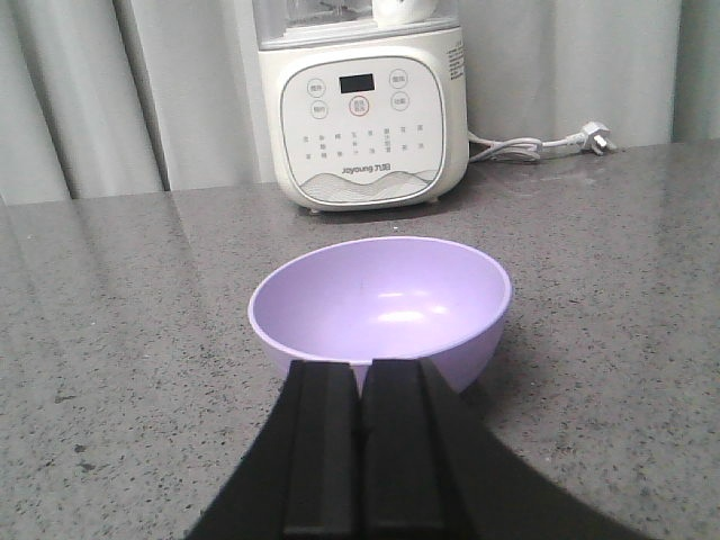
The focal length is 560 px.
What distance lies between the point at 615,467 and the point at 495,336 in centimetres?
7.2

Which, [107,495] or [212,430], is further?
[212,430]

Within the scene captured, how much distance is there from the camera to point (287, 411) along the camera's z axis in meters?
0.092

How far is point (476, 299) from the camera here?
305 mm

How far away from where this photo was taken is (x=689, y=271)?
15.02 inches

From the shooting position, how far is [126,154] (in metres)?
0.725

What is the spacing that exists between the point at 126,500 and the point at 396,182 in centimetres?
34.6

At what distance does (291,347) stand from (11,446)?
0.160 metres

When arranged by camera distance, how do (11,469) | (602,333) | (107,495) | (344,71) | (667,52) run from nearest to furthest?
(107,495) < (11,469) < (602,333) < (344,71) < (667,52)

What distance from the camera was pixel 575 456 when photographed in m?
0.246

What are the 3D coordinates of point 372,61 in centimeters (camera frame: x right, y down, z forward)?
(1.2, -16.3, 47.9)

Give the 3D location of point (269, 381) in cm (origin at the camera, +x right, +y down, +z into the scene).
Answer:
(-5.2, 7.6, 32.2)

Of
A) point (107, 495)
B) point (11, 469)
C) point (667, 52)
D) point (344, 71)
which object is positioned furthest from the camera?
point (667, 52)

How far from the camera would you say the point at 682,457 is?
238 millimetres

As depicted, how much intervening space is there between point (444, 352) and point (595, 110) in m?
0.544

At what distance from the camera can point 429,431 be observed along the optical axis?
0.086 meters

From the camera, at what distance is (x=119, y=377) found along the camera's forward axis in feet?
1.141

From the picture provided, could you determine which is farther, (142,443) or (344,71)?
(344,71)

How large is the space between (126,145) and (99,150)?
43mm

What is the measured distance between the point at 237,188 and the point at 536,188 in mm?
367

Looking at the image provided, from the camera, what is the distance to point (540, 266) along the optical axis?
1.364 feet

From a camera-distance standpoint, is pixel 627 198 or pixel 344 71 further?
pixel 627 198

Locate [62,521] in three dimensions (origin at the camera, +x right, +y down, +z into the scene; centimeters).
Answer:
(-13.2, 12.0, 24.8)
